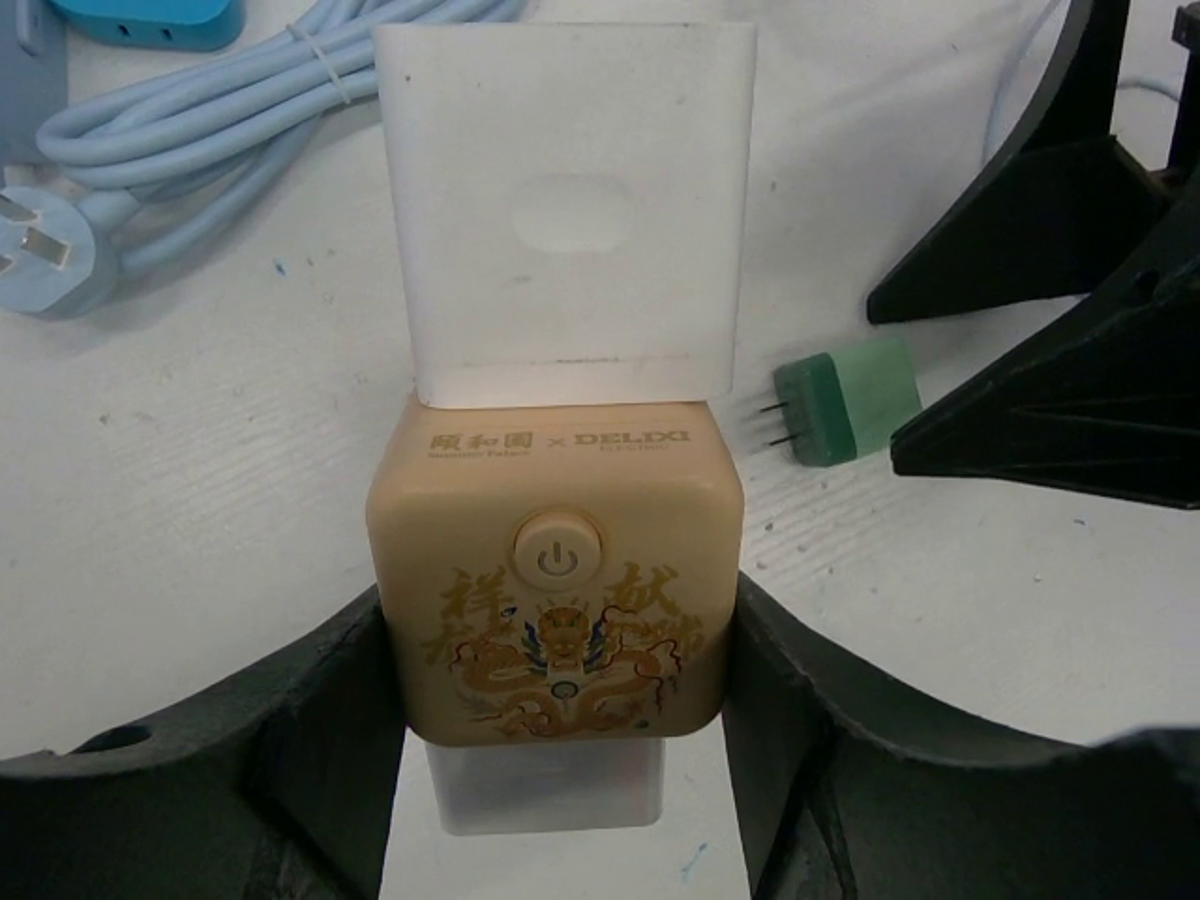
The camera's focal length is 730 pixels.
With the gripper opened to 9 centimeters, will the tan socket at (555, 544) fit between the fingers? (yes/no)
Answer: Yes
